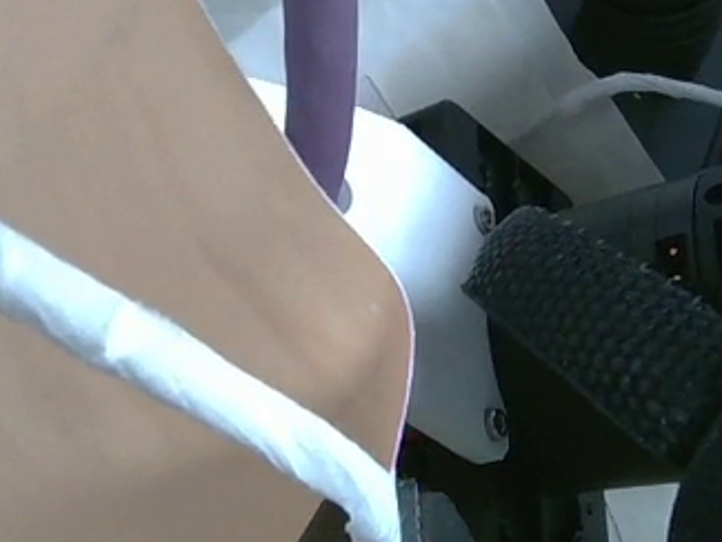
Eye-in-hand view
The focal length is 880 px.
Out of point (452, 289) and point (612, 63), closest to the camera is point (452, 289).
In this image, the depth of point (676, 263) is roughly 14.3 centimeters.
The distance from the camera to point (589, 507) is 18.6 centimeters.
